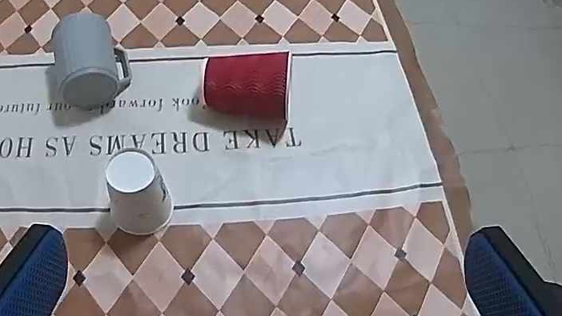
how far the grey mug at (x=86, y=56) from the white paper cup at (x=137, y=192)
A straight line from the grey mug to the white paper cup at (x=137, y=192) would be 19.6 cm long.
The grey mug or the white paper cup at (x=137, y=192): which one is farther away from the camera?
Measured from the camera, the farther of the grey mug and the white paper cup at (x=137, y=192) is the grey mug.
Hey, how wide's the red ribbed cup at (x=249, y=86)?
In reality, the red ribbed cup at (x=249, y=86) is 10.2 cm wide.
